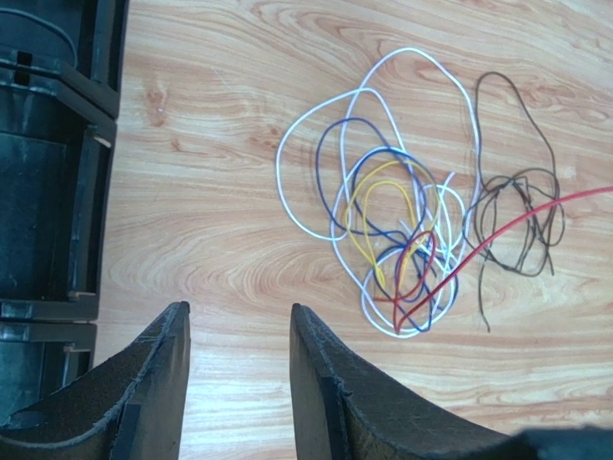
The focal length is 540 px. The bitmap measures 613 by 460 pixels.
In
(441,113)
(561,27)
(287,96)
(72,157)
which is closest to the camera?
(72,157)

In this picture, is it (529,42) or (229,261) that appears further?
(529,42)

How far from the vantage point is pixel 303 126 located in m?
0.425

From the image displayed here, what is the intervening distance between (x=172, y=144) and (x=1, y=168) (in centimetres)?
11.1

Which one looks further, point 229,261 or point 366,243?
point 366,243

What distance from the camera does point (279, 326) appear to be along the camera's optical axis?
1.299 feet

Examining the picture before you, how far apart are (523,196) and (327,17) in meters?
0.252

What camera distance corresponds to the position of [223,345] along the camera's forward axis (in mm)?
372

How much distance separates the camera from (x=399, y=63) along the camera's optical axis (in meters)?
0.480

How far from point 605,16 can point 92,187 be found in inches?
23.42

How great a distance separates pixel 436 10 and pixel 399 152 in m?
0.144

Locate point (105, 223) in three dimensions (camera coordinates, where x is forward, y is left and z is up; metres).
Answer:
(0.340, 0.131, 0.004)

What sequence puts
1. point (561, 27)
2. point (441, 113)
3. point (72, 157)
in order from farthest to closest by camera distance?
1. point (561, 27)
2. point (441, 113)
3. point (72, 157)

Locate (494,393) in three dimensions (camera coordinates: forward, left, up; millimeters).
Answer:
(497, -164, -145)

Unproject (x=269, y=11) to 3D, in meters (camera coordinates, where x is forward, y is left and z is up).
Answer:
(0.421, 0.030, 0.168)

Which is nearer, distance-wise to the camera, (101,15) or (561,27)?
(101,15)

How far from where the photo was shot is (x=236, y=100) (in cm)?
39.8

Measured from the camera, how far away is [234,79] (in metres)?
0.399

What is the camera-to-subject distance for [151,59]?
0.368 m

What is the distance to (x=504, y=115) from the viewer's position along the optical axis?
1.772 feet

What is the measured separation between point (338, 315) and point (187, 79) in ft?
0.684

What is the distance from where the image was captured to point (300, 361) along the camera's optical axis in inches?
4.54

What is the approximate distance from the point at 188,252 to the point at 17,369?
0.429 feet
